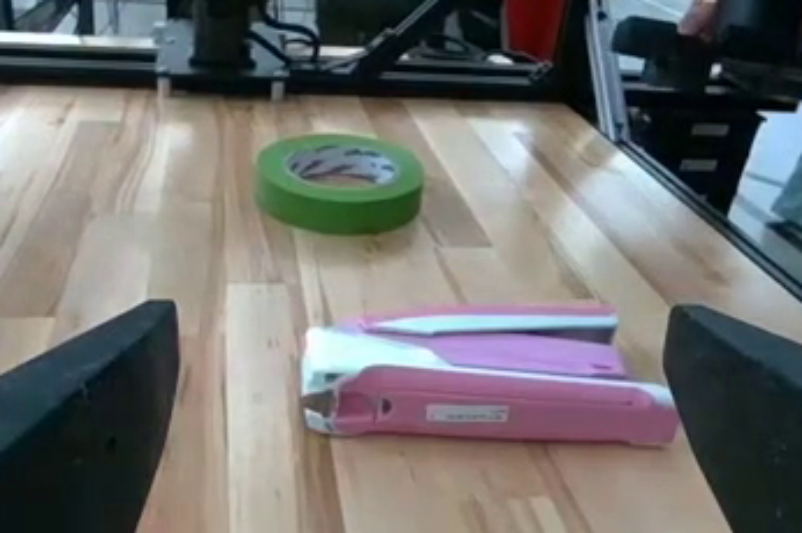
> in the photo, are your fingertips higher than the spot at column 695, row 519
yes
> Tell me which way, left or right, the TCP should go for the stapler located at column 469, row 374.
right
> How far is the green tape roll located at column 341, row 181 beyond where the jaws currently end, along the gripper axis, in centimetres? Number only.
43
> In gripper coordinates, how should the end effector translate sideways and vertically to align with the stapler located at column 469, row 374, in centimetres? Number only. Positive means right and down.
[4, 12]
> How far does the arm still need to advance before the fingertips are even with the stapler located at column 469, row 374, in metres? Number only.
0.19
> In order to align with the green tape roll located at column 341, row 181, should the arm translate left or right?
left
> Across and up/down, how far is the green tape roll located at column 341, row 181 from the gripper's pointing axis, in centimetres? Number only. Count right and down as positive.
[-3, 10]
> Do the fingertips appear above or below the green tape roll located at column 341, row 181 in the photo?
below
